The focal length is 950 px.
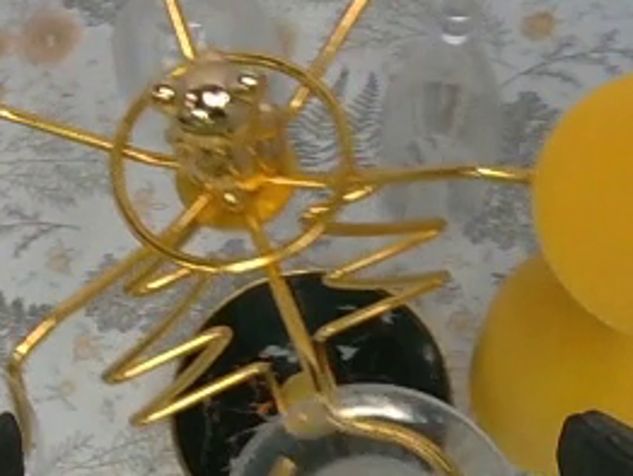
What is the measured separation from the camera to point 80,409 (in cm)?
53.7

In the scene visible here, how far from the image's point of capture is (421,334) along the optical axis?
516 millimetres

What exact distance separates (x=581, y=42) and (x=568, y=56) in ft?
0.043

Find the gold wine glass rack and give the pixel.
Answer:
(218,129)

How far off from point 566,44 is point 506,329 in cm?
33.6

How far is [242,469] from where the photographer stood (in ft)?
0.712

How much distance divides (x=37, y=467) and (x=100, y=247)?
13.6 cm

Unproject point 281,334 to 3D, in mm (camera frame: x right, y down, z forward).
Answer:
(-20, 54, 522)

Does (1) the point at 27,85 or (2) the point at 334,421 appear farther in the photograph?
(1) the point at 27,85

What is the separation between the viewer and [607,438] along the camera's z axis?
127 millimetres

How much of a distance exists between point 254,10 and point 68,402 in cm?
28.0

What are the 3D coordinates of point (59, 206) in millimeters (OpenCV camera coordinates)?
(-160, -19, 589)

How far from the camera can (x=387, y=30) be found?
620 mm

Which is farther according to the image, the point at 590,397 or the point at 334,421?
the point at 590,397

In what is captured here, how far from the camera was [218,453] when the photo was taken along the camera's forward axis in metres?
0.500

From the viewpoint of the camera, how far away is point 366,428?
0.216m

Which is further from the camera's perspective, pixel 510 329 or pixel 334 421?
pixel 510 329

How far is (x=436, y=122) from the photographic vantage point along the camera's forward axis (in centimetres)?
37.3
